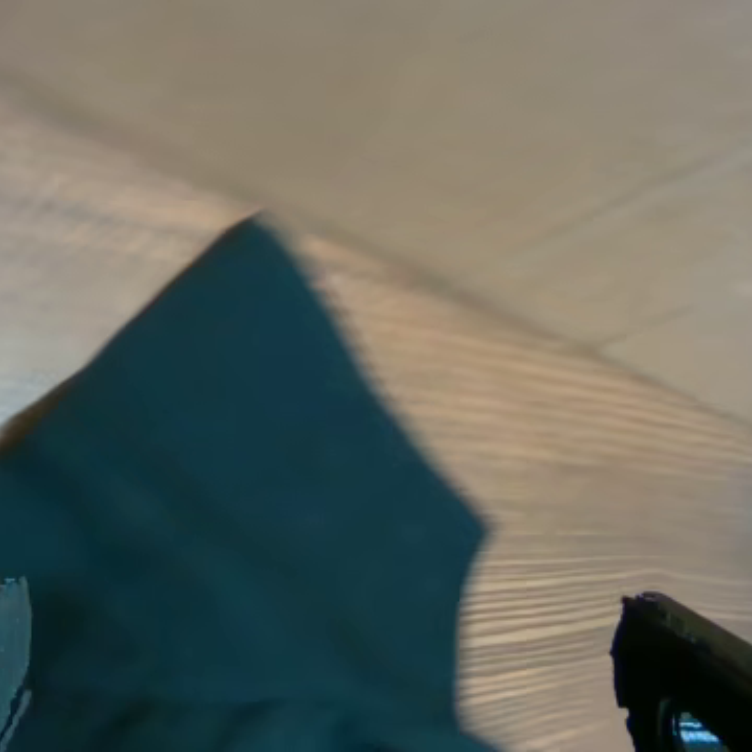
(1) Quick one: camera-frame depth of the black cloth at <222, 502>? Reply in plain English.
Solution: It's about 205 mm away.
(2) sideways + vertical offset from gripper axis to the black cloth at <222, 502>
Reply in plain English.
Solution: You'd move 31 mm left and 52 mm down.
